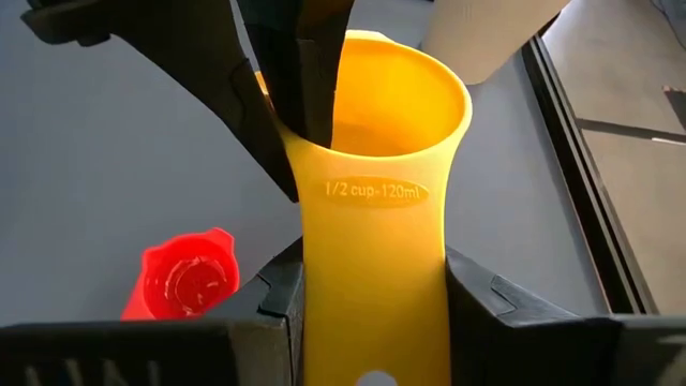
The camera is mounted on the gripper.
<question>Give me the range from the camera to the spot at pixel (268, 210). In cm, please.</question>
<answer>Roughly 28.9cm from the viewpoint.</answer>
<question>Can you tell me whether the spot at pixel (682, 203) or the spot at pixel (527, 231) is closer to the camera?</question>
<answer>Looks like the spot at pixel (527, 231).</answer>
<question>The spot at pixel (349, 211) or the spot at pixel (393, 108), farther from camera?</question>
<answer>I'd go with the spot at pixel (393, 108).</answer>
